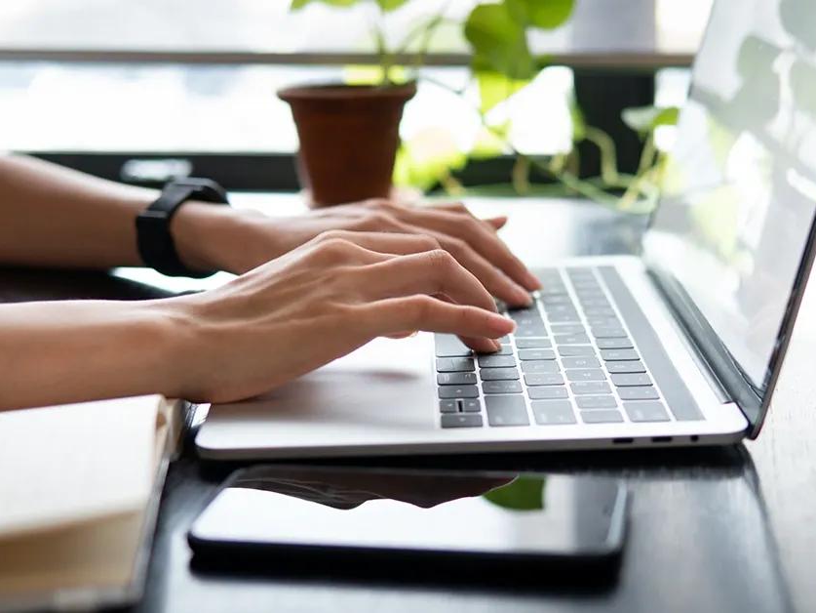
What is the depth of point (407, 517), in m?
0.491
